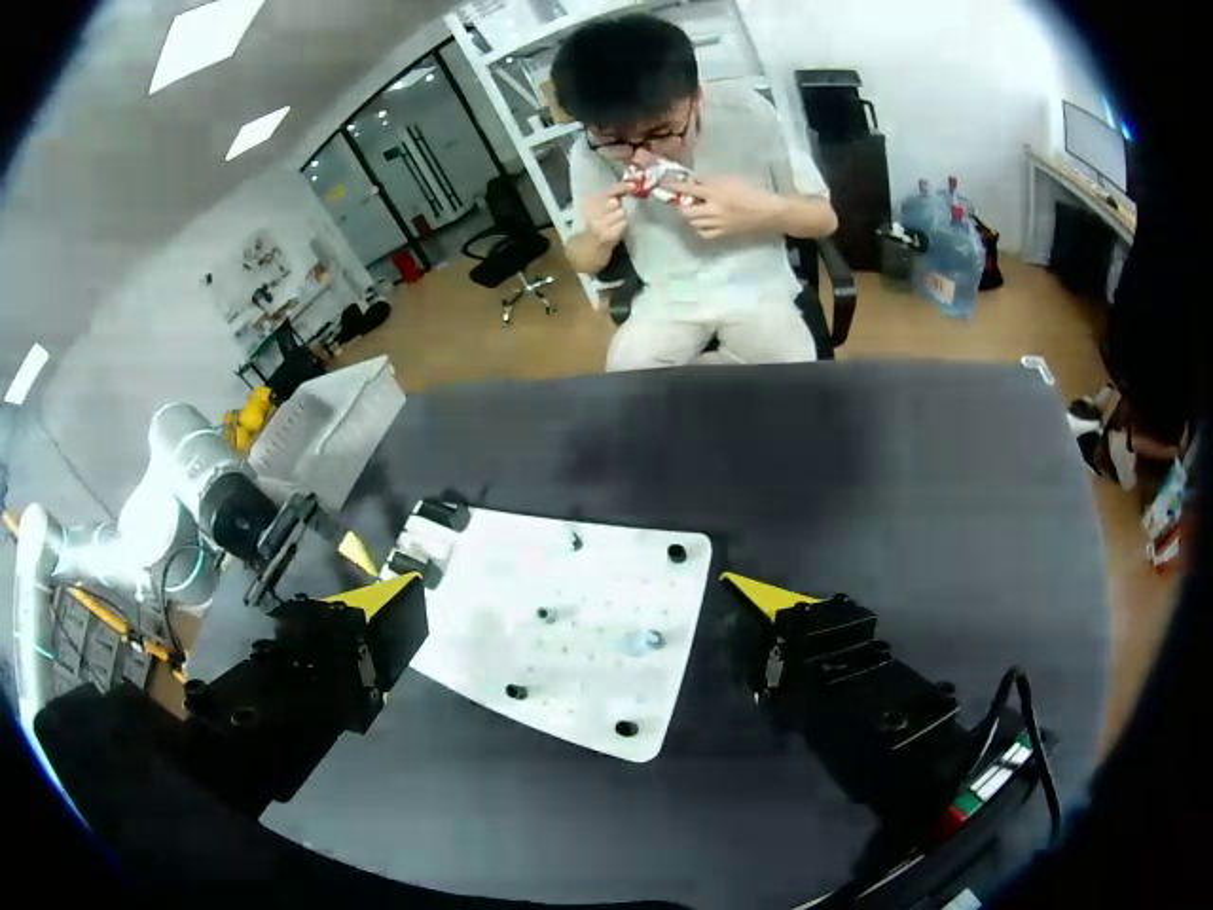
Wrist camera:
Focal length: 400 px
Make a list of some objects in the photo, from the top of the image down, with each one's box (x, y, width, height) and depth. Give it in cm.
- black office chair: [462, 176, 93, 150]; 212.5 cm
- white desk: [284, 271, 67, 68]; 385.8 cm
- black office chair: [307, 284, 85, 74]; 361.6 cm
- black office chair: [265, 320, 61, 86]; 243.6 cm
- white plastic basket: [248, 356, 158, 156]; 69.2 cm
- white perforated board: [398, 508, 313, 254]; 25.2 cm

